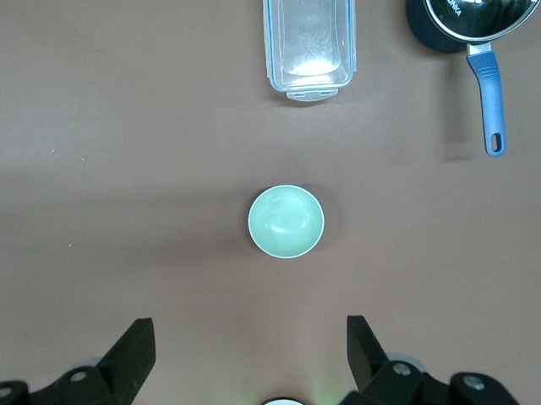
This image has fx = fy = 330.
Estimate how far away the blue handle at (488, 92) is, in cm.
51.2
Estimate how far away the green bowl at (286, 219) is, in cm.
59.1
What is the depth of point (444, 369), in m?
0.665
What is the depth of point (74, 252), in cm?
65.0
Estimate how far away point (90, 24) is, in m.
0.571
